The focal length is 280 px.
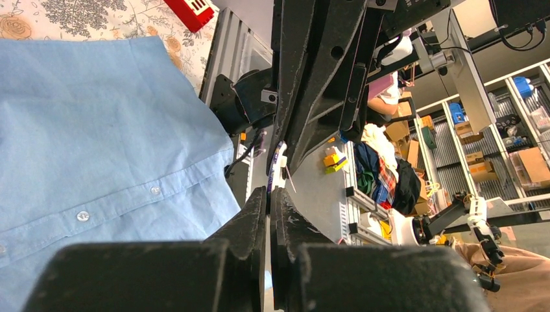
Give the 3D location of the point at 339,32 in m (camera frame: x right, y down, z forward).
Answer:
(0.036, -0.072, 0.159)

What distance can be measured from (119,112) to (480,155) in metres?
3.997

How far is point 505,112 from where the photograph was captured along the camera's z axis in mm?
3464

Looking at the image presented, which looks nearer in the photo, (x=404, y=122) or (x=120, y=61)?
(x=120, y=61)

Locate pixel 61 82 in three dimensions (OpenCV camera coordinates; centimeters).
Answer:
(-25.9, -9.2, 33.4)

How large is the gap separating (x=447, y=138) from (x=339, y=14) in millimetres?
4368

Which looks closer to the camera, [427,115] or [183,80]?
[183,80]

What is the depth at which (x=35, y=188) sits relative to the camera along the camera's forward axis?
0.927 feet

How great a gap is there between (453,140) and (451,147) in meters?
0.099

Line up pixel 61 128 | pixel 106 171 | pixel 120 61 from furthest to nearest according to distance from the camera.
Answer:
1. pixel 120 61
2. pixel 106 171
3. pixel 61 128

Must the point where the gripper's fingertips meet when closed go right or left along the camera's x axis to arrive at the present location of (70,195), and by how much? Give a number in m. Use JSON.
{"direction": "left", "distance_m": 0.228}

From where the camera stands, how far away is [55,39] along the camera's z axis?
350 millimetres

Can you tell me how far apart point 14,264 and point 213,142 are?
0.931 ft

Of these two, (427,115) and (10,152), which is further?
(427,115)

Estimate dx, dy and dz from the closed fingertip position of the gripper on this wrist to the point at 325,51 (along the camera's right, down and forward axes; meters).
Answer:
(0.031, -0.082, 0.013)

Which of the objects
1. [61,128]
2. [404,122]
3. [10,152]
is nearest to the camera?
[10,152]

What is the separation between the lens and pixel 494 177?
10.526 ft

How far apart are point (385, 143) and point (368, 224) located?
63.1cm

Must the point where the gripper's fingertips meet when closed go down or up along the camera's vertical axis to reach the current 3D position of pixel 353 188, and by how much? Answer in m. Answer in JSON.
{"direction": "down", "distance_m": 0.070}

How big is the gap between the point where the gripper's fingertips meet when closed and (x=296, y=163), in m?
0.031

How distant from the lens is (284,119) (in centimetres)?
16.1

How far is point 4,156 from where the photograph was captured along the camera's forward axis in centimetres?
25.8

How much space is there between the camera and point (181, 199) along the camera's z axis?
40.9 centimetres

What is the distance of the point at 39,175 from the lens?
28.8 centimetres

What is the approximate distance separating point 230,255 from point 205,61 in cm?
56.9

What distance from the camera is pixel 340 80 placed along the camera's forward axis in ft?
0.633

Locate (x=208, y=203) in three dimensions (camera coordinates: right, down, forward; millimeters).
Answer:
(-104, 69, 428)
